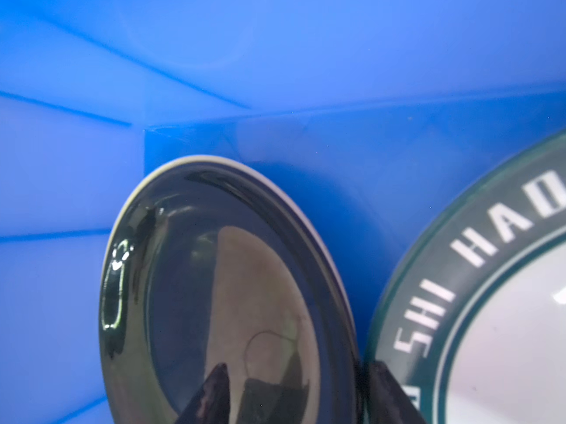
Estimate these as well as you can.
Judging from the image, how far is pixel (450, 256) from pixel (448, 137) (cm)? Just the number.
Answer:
3.8
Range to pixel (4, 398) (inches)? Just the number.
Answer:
5.7
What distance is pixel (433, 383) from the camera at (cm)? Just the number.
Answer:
9.1
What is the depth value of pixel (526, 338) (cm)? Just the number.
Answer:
8.1
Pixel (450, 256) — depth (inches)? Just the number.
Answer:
3.3
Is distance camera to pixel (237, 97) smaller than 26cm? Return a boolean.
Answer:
True
